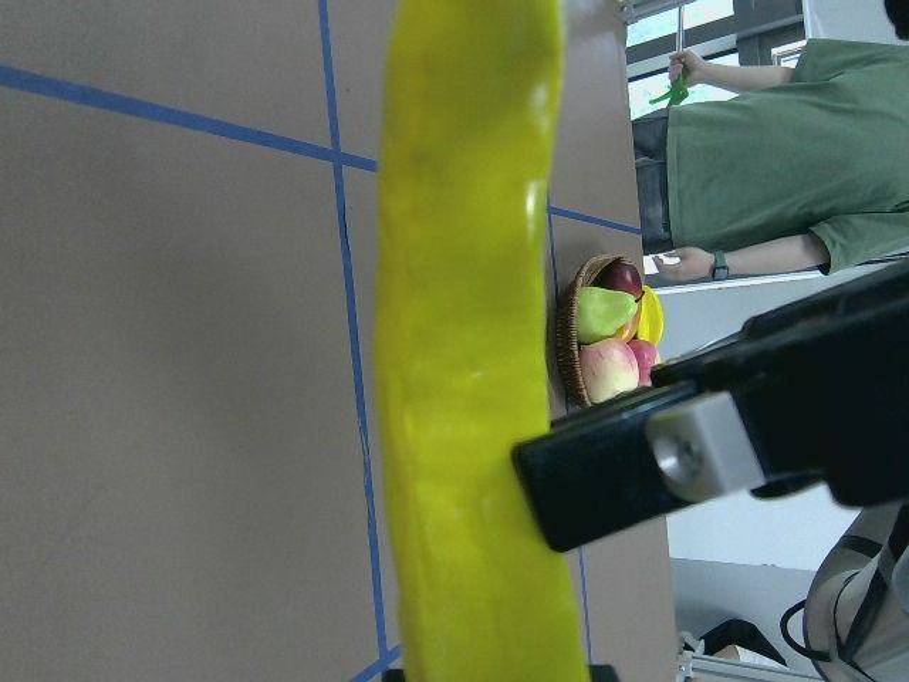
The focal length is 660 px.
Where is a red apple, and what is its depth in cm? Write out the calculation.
Position in the image: (607, 361)
Endpoints: (583, 376), (635, 360)
Span in the image = sqrt((635 - 583)**2 + (376 - 360)**2) = 54 px
Real span ~ 7.0 cm
Distance from the camera = focal length * real span / span in the image = 660 * 7.0 / 54 = 85.6 cm
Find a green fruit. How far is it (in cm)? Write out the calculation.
Position in the image: (604, 309)
Endpoints: (577, 315), (632, 315)
Span in the image = 632 - 577 = 55 px
Real span ~ 7.1 cm
Distance from the camera = focal length * real span / span in the image = 660 * 7.1 / 55 = 85.2 cm
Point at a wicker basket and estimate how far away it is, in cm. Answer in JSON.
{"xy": [565, 311], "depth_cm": 82.2}
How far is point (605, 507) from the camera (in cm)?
12.2
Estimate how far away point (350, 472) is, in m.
0.50
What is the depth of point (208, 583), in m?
0.39
